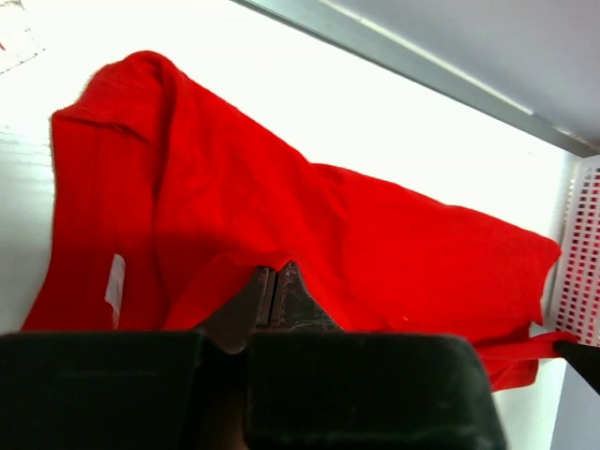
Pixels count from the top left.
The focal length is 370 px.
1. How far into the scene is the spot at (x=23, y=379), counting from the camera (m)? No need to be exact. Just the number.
0.03
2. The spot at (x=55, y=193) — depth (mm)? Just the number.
164
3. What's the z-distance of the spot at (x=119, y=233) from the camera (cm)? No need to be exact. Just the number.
18
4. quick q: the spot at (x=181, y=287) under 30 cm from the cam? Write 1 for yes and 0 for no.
1
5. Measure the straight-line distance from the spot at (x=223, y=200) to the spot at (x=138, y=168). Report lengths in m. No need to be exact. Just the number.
0.05
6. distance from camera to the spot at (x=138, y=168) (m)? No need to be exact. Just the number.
0.18
